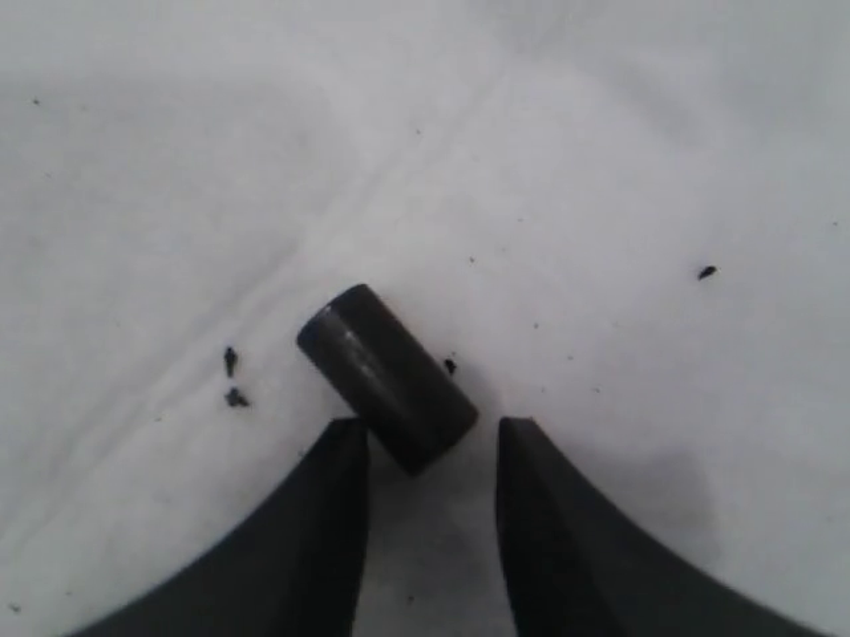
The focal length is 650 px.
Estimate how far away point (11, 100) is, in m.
0.131
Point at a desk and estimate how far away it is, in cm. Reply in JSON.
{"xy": [610, 133], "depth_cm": 15.5}
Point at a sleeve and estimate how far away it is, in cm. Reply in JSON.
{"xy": [387, 377], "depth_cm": 11.6}
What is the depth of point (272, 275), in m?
0.131
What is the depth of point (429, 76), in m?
0.150
